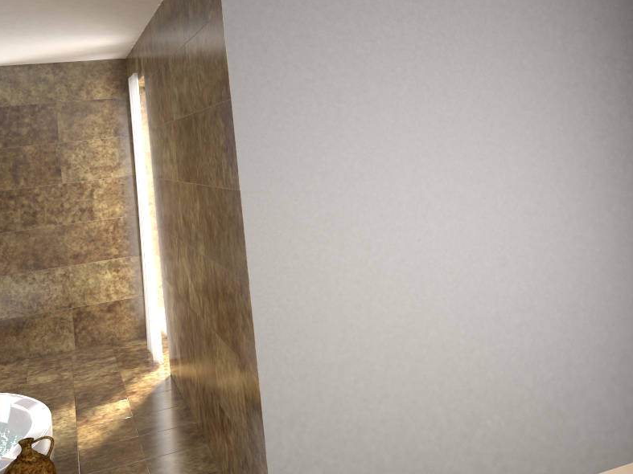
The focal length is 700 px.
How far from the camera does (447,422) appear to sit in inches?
123

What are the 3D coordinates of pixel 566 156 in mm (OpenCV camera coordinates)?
(1149, -372, 3231)

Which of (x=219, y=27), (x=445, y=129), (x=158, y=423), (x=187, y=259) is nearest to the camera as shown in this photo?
(x=219, y=27)

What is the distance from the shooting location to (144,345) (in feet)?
20.2

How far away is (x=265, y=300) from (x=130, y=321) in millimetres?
3922

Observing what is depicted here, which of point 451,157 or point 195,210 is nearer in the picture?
point 451,157

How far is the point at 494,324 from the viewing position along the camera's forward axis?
124 inches

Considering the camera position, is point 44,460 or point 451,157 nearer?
point 451,157

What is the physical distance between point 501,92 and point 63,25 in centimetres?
285

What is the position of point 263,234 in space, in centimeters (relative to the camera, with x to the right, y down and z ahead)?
(-21, -1, 276)

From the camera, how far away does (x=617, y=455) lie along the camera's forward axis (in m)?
3.44

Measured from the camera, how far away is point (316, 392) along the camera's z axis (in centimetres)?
290

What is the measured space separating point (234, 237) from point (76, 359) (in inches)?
143

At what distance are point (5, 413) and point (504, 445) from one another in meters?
3.01

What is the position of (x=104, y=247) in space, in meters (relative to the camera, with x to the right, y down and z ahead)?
(-1.88, 0.08, 6.25)

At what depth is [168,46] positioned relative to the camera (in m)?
3.88

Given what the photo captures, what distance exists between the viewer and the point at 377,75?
9.40 feet

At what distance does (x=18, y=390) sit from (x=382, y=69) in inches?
138

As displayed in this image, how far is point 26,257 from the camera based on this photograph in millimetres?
6032

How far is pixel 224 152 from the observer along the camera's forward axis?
287 centimetres

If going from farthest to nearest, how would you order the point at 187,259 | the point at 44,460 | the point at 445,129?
the point at 187,259 > the point at 44,460 > the point at 445,129

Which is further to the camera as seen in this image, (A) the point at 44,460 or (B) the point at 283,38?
(A) the point at 44,460

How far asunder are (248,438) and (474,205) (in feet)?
4.45
